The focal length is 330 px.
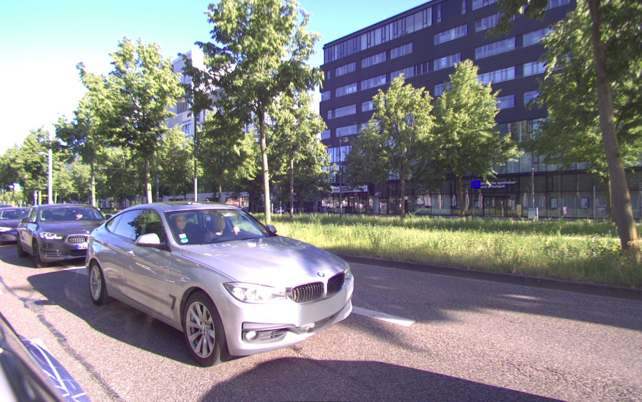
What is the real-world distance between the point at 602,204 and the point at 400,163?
2691cm

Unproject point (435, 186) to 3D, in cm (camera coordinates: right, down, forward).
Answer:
(1103, -117, 3075)

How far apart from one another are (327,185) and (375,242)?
32.2 m

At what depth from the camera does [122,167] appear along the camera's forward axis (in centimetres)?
4676

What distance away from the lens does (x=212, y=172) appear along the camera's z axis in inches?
1317

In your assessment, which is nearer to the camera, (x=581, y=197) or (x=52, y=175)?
(x=581, y=197)

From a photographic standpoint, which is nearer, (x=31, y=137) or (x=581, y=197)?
(x=581, y=197)

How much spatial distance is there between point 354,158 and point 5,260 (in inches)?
1143

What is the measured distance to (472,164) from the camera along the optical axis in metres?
28.1

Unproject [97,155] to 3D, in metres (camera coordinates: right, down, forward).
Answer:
(-16.03, -3.14, 24.41)

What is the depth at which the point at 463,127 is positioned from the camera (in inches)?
1157

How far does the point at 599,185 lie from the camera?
33.9 meters

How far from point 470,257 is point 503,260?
0.64m

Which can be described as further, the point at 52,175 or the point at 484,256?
the point at 52,175

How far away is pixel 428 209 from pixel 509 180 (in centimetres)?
1032

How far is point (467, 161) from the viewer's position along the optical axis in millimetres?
27882

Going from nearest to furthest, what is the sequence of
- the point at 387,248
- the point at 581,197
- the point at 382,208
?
the point at 387,248, the point at 581,197, the point at 382,208

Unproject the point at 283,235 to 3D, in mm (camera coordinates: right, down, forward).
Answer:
(-462, 478, 4659)

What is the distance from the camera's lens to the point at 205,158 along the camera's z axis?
32.2 m

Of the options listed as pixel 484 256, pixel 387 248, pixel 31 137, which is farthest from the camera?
pixel 31 137

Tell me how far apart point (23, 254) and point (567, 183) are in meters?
43.8

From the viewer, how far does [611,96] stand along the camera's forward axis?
19.1ft

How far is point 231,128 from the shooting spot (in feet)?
41.0
